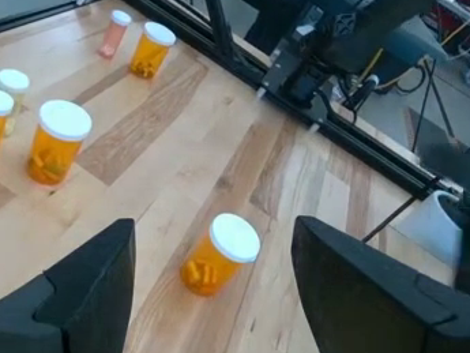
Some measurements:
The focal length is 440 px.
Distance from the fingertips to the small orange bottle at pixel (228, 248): 9.9 inches.
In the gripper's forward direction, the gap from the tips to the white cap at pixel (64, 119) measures 10.4 inches.
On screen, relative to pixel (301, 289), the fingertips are higher.
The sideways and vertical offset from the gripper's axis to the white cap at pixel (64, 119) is 4.1 inches left and 1.6 inches down.
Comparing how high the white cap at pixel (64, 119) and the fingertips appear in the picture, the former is higher.
